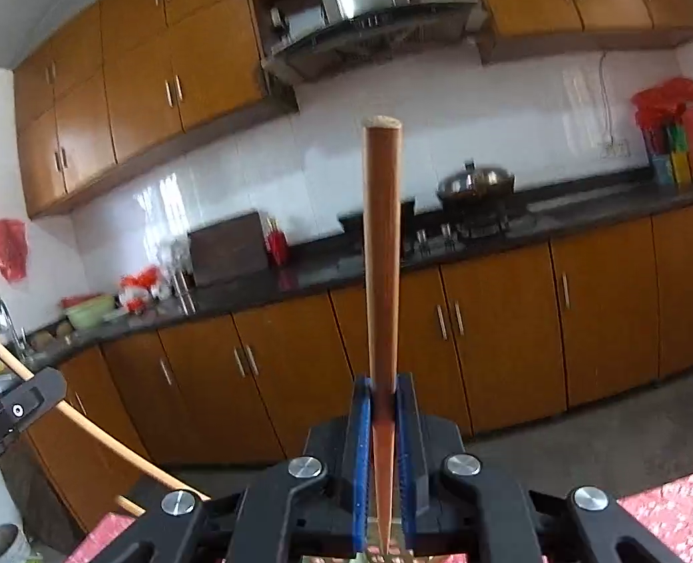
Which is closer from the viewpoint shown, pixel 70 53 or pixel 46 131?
pixel 70 53

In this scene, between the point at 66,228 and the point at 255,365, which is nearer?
the point at 255,365

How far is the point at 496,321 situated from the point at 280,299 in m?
0.729

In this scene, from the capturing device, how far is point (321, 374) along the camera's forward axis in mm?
1439

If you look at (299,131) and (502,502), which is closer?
(502,502)

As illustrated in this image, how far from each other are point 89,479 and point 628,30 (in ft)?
9.441

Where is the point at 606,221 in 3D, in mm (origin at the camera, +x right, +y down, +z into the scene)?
(845, -201, 1145)

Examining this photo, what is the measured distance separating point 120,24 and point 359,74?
1.221m

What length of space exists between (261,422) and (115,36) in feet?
6.220

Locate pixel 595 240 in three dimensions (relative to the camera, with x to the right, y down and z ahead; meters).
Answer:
(0.811, -0.137, 1.166)

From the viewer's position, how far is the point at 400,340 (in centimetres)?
136.1

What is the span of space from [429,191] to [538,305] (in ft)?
2.475

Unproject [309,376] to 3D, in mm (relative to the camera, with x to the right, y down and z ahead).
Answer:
(-137, 341, 1448)

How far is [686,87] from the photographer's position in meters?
1.241

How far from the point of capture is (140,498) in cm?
148.5

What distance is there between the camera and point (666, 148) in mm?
1382

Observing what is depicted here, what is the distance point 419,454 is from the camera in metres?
0.079

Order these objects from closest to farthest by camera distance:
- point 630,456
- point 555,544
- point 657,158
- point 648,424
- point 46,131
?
point 555,544 → point 630,456 → point 648,424 → point 657,158 → point 46,131

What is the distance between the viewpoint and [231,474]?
163.3 cm

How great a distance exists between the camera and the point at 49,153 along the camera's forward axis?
1689 mm

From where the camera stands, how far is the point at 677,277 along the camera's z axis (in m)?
1.126

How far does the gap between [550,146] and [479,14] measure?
69.2cm

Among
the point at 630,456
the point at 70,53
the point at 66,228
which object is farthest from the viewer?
the point at 66,228
